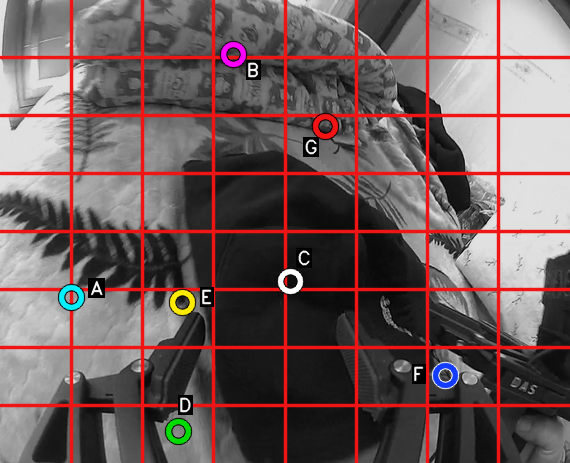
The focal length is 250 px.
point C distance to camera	124 mm
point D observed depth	101 mm
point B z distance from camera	222 mm
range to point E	149 mm
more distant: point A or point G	point G
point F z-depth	215 mm
